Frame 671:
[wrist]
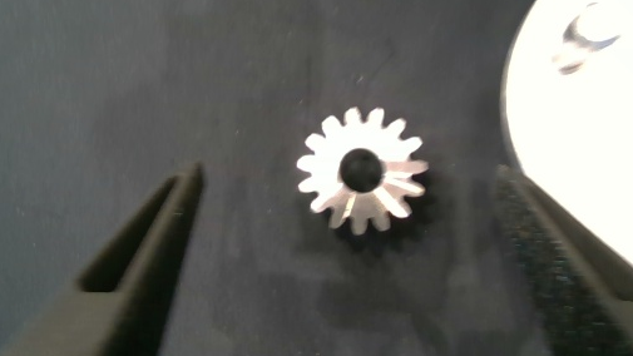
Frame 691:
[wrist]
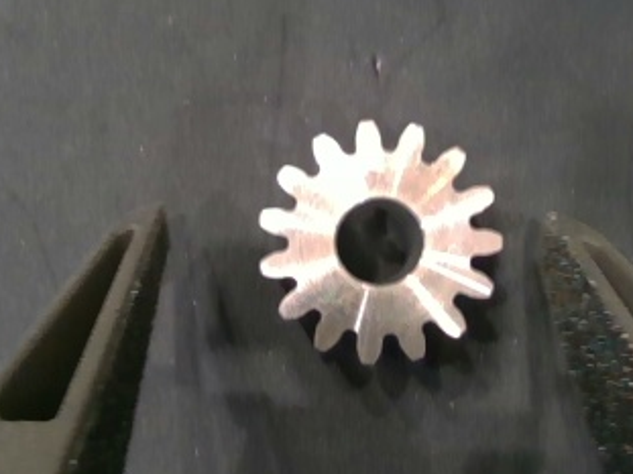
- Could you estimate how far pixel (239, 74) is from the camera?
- around 13.9 cm
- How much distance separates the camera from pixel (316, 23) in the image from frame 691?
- around 13.9 cm
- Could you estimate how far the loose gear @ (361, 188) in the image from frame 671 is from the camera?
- around 15.7 cm
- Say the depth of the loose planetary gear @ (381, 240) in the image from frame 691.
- around 13.5 cm
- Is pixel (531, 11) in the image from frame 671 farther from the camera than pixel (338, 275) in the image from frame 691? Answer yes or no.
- yes
